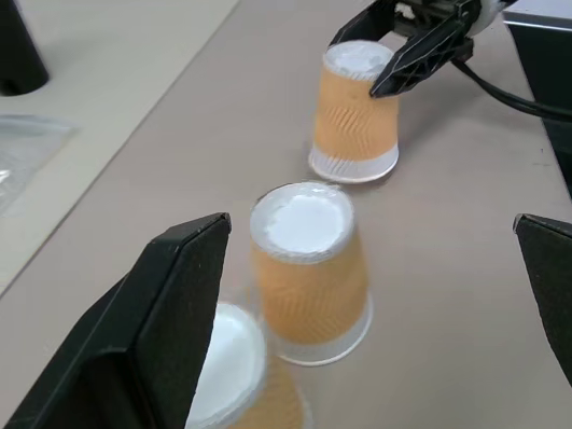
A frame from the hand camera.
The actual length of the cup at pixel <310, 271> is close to 10.4 cm.
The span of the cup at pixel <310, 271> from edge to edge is 5.7 cm.
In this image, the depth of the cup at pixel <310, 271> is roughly 19.8 cm.
